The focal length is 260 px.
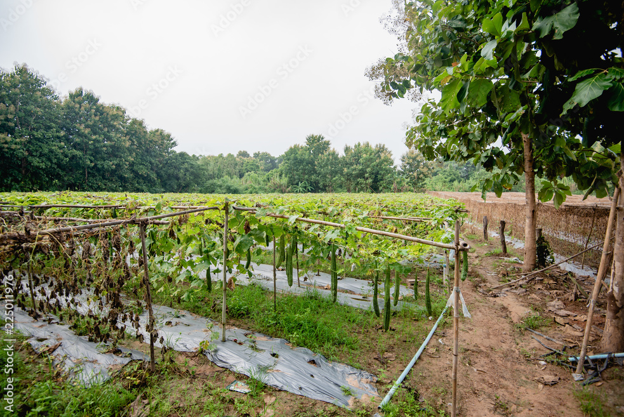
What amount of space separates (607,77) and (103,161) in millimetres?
36485

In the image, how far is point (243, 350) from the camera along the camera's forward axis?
3.56 m

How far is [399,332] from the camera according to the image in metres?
4.46

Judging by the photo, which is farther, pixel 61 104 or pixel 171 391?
pixel 61 104

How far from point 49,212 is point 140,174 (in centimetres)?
3337

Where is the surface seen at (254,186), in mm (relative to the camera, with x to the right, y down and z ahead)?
(-8398, -3198, 38182)

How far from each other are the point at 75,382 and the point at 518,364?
562 centimetres

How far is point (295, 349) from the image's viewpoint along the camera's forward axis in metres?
3.69

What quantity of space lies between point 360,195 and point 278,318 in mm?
14512

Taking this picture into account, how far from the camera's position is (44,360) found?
3107 mm

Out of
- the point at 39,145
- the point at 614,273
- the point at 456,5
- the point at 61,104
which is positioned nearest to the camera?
the point at 614,273

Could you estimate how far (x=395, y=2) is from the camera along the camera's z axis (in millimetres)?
9671

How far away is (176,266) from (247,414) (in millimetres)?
2016

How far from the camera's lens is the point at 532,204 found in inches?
271

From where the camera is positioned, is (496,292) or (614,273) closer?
(614,273)

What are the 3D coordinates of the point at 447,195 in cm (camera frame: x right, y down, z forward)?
(1383, -127, 2669)

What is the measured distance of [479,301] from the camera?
19.9ft

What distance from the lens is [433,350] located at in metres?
4.08

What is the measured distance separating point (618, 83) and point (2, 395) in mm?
6689

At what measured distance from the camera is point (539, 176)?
584cm

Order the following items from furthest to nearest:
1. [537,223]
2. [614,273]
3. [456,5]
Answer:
[537,223], [456,5], [614,273]

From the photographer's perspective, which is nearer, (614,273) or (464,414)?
(464,414)

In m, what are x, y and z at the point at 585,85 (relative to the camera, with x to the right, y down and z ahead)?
(2.59, -1.16, 2.49)
